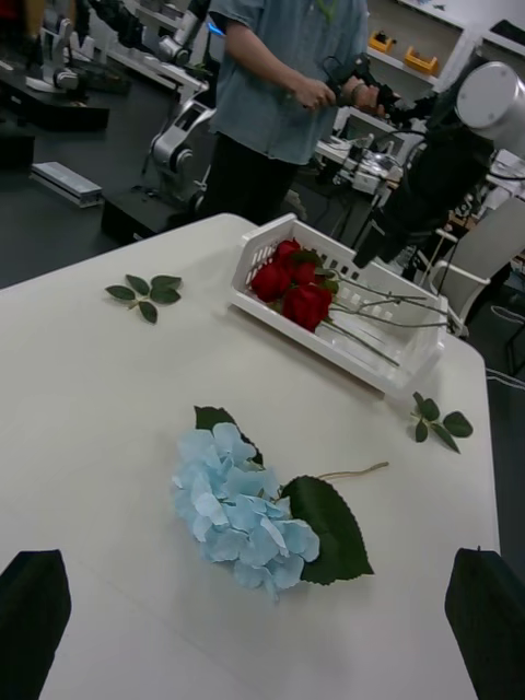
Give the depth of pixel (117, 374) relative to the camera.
From the look of it, pixel (117, 374) is 53.2 centimetres from the camera.
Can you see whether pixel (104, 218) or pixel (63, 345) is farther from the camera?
Seen from the camera, of pixel (104, 218) and pixel (63, 345) the further one is pixel (104, 218).
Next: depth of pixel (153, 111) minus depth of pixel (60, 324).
The extra depth of pixel (153, 111) over pixel (60, 324) is 440.4 centimetres.
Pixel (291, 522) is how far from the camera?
The camera sees pixel (291, 522) at a depth of 36.4 centimetres.
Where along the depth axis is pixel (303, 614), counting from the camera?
Pixel (303, 614) has a depth from the camera of 38.7 centimetres.
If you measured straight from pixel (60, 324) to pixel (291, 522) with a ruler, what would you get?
The straight-line distance between pixel (60, 324) and pixel (291, 522) is 39.5 centimetres.
